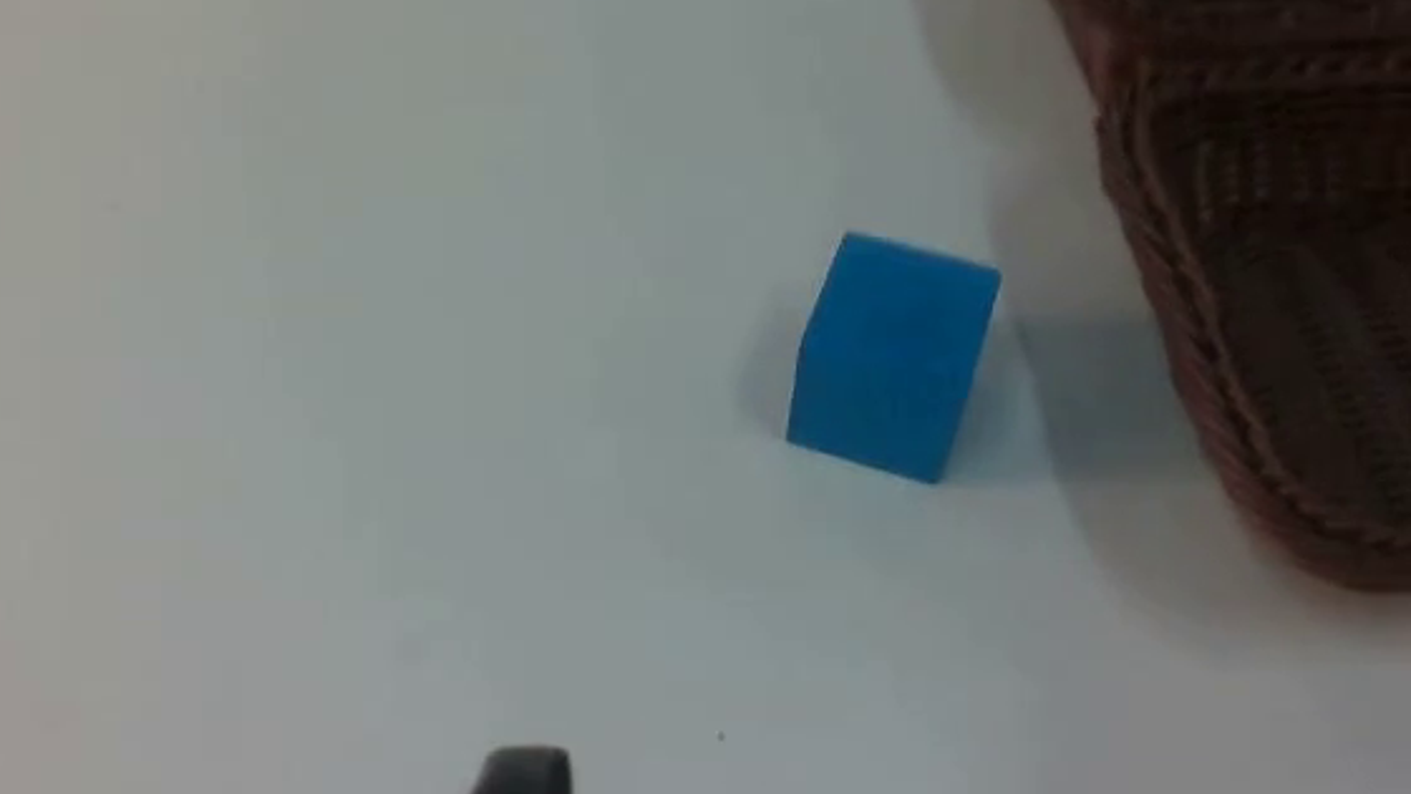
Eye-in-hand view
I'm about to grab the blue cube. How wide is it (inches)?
1.9

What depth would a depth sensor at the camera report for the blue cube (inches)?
17.4

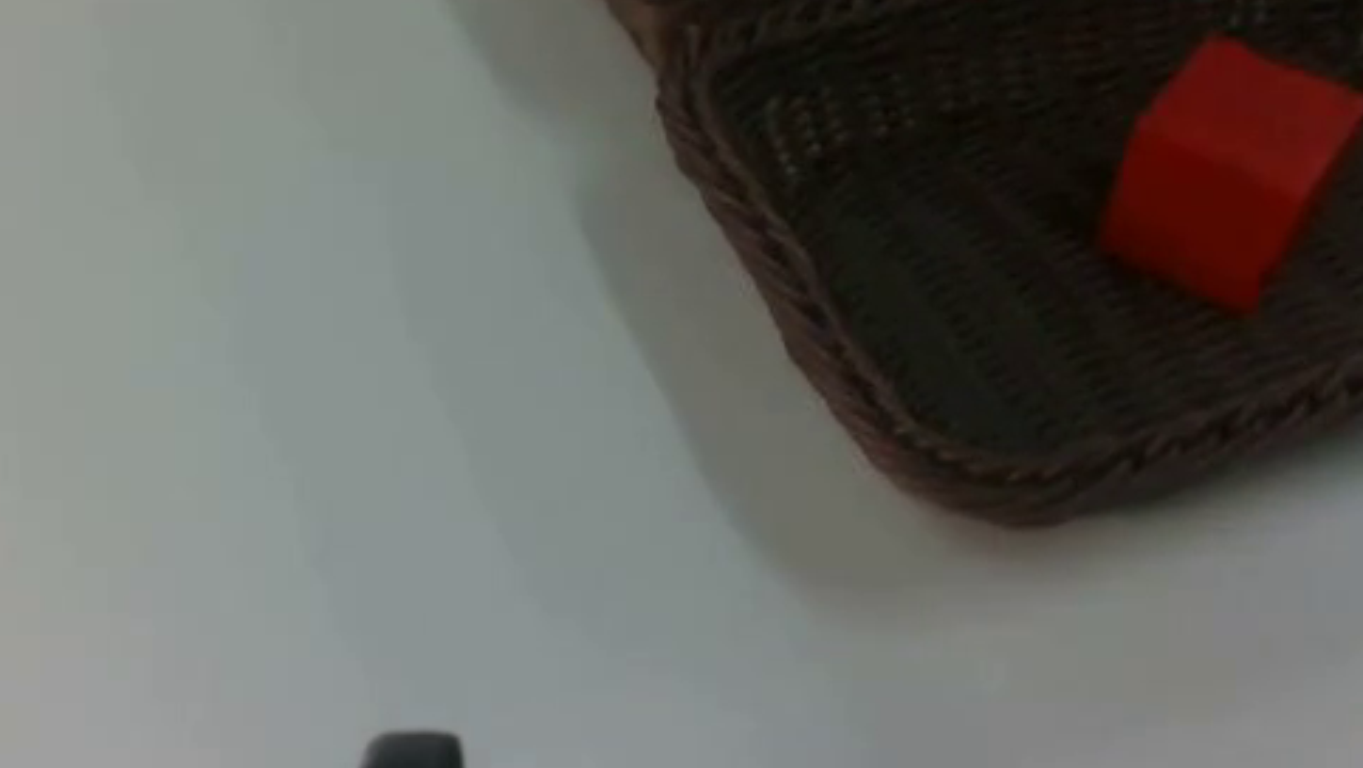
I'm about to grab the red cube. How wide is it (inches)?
2.0

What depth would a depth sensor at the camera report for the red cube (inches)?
18.8

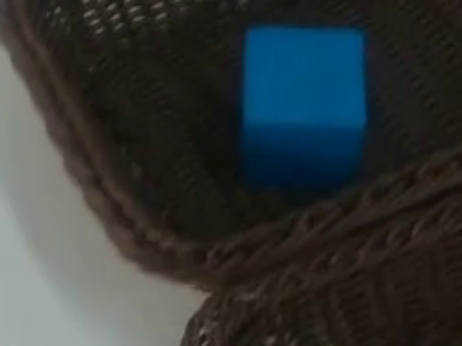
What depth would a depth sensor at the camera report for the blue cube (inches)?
18.7

